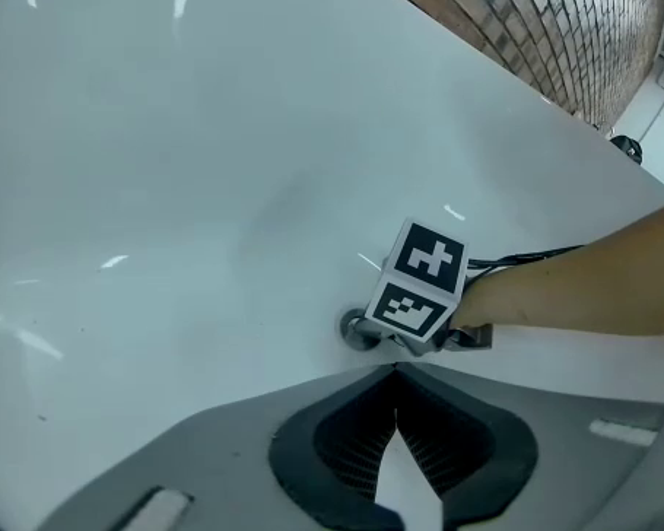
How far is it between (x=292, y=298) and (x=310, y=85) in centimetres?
28.2

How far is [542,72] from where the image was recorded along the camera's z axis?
33.3 centimetres

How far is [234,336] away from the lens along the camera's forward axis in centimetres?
31.0

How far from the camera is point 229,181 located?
0.847 ft

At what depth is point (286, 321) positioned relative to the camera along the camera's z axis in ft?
1.067

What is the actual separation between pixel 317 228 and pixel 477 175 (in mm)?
281

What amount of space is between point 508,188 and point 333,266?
32.6cm

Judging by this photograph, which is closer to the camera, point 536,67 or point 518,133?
point 518,133

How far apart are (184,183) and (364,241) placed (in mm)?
254

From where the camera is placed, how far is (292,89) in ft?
0.706

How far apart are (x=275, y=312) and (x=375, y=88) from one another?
34.4 cm

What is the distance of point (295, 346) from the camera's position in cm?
32.7

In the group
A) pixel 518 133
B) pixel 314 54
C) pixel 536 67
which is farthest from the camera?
pixel 536 67

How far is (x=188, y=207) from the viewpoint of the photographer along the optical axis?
0.252m

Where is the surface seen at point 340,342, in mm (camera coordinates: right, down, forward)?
(11, 118, 334)

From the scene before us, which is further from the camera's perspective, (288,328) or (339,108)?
(288,328)

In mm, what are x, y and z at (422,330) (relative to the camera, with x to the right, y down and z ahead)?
(69, 53, 161)

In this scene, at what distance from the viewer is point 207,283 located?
296mm

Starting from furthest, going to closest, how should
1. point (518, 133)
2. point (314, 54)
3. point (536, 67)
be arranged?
point (536, 67) → point (518, 133) → point (314, 54)

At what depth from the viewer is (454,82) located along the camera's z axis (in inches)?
9.06

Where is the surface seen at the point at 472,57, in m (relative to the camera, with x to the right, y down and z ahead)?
(0.192, -0.314, 0.199)

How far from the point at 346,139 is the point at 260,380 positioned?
1.202 ft
